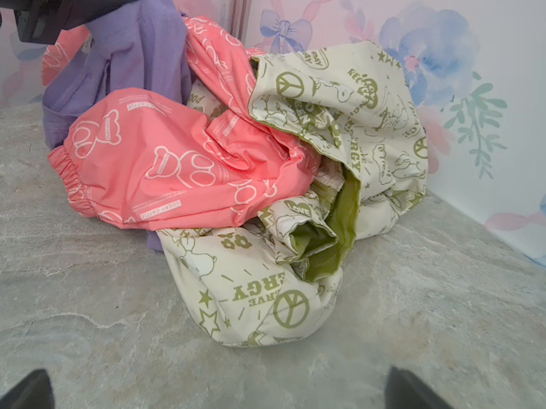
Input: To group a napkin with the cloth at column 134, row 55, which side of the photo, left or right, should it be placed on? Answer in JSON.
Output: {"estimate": "left"}
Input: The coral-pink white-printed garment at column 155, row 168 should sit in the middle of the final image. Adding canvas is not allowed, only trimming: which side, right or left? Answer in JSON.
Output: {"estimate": "right"}
